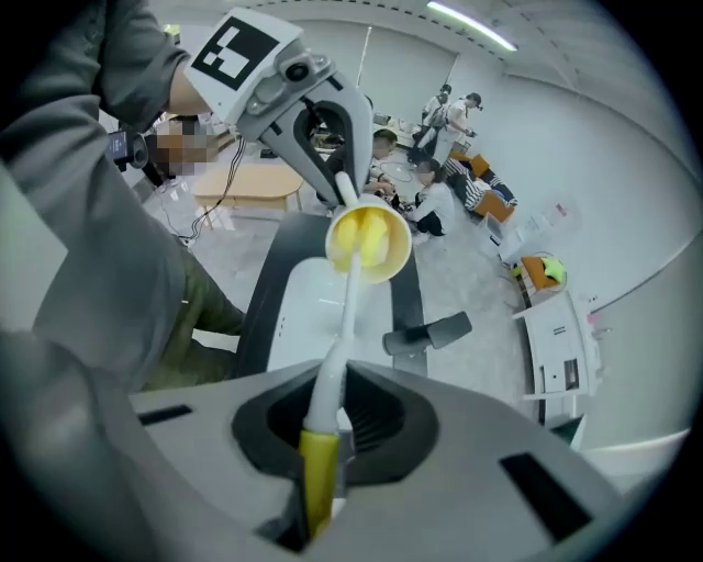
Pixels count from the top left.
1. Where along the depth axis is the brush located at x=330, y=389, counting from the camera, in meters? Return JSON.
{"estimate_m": 0.085}
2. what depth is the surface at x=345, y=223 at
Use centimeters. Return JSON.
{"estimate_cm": 16.1}
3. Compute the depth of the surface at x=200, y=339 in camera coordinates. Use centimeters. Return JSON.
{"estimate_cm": 104.0}
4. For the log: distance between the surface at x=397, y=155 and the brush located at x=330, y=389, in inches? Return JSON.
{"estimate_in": 161.4}
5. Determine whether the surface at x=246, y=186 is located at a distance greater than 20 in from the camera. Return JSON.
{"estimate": true}
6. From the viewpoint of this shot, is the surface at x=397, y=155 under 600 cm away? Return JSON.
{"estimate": true}
